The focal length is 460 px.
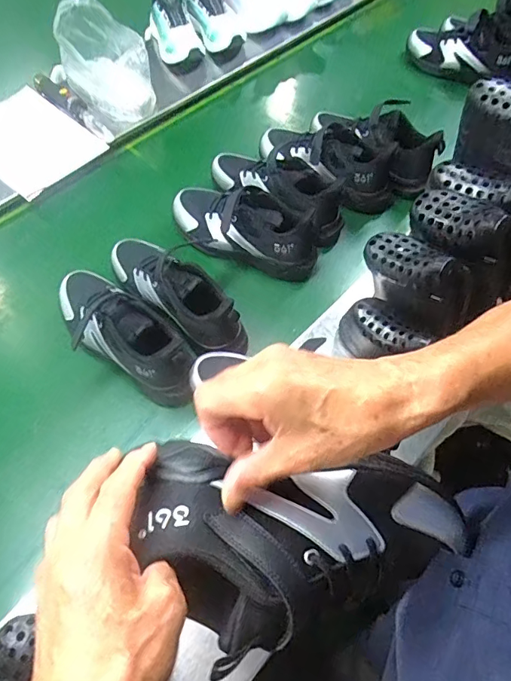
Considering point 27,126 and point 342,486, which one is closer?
point 342,486

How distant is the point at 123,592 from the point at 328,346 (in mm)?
511

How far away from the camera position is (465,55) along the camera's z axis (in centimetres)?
98.0

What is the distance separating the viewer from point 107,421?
0.64 metres

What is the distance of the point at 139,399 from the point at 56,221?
1.256 ft

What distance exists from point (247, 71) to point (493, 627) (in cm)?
112.8

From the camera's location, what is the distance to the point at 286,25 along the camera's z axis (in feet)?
3.48

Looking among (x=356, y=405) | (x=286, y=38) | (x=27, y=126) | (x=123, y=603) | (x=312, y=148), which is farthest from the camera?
(x=286, y=38)

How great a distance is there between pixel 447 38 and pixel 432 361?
1.04 metres

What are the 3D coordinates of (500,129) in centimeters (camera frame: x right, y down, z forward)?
(33.2, -28.7, 61.8)

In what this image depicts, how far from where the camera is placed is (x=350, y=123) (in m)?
0.88

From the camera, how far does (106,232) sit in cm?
83.7

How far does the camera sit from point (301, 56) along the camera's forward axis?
109.5 centimetres

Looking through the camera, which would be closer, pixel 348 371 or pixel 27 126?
pixel 348 371

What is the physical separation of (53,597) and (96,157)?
0.82 metres

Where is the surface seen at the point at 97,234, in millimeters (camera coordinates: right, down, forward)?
(-288, -193, 832)

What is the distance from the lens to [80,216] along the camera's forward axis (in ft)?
2.71

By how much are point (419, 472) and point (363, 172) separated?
2.015ft

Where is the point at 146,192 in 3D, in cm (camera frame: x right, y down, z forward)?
(-21.2, -28.8, 88.5)

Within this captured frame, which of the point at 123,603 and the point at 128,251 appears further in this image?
the point at 128,251

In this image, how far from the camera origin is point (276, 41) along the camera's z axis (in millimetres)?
1071

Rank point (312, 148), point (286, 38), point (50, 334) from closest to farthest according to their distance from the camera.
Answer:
1. point (50, 334)
2. point (312, 148)
3. point (286, 38)

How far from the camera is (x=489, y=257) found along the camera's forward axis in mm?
548
